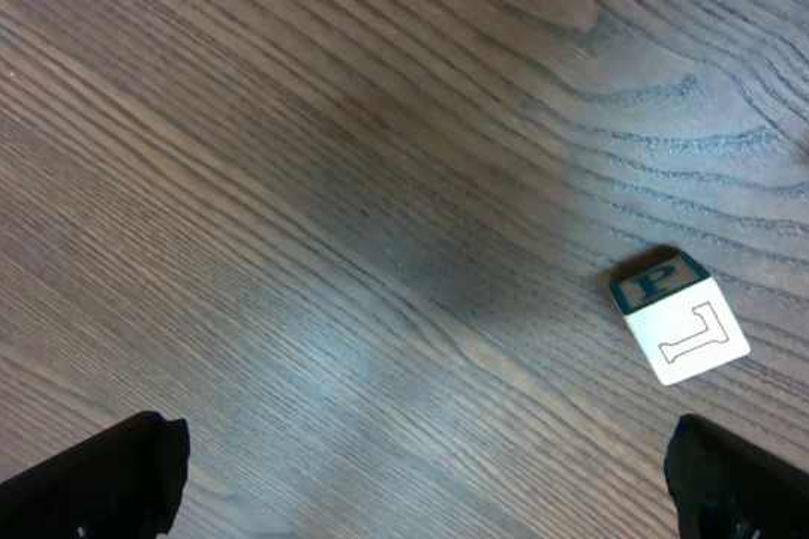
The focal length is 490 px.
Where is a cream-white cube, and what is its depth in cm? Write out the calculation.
Pixel: (670, 301)
Opposite edges: (652, 266), (706, 370)
Apparent size = √((706 - 652)² + (370 - 266)²) = 117 px
Actual size ≈ 3.9 cm
Depth = focal length × actual size / apparent size = 490 × 3.9 / 117 = 16.3 cm
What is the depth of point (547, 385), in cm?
20.8
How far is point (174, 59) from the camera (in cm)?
19.4
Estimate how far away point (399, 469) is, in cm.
23.8
